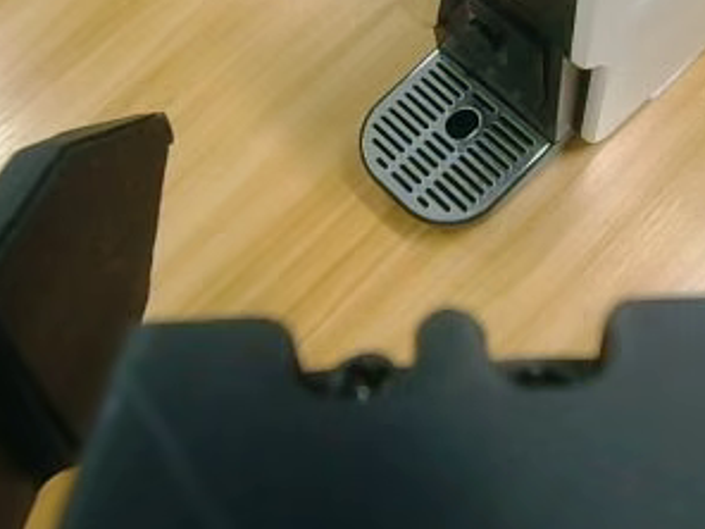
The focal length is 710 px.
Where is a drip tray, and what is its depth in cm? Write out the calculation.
Location: (444, 144)
Edge pixels: (393, 91), (501, 198)
Size in the image = sqrt((501 - 393)^2 + (198 - 91)^2) = 152 px
True size ≈ 8.2 cm
Distance = focal length * true size / size in the image = 710 * 8.2 / 152 = 38.3 cm
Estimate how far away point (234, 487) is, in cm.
4.8
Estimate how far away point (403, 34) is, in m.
0.416
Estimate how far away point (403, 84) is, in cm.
37.5
